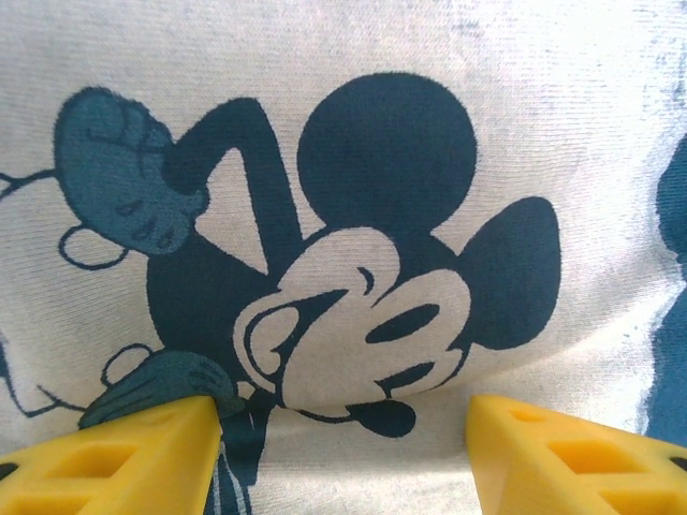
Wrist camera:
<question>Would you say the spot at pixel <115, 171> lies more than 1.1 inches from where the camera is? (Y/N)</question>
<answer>Y</answer>
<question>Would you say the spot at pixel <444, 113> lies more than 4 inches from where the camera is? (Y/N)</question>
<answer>N</answer>
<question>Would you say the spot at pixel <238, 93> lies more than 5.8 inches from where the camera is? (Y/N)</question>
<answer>N</answer>
